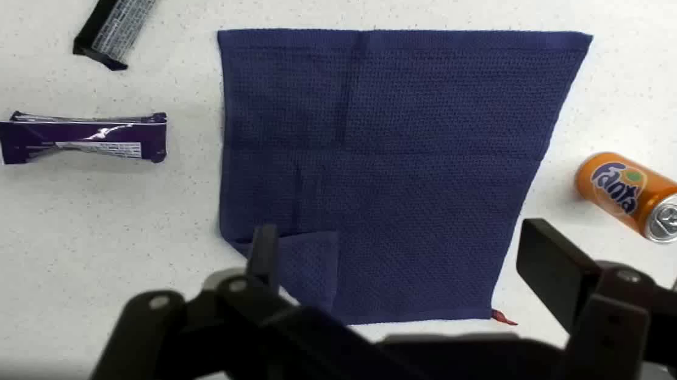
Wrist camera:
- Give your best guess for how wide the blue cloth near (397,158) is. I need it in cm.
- 33.5 cm.
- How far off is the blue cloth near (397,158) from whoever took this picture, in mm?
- 460 mm.
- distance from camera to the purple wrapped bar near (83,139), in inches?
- 15.7 in.
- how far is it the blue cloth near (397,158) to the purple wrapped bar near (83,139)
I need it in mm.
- 299 mm.
